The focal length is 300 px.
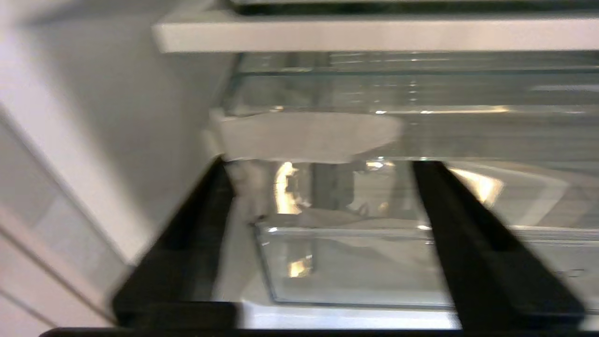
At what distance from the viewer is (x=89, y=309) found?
8.23 inches

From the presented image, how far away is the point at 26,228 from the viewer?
15.3cm
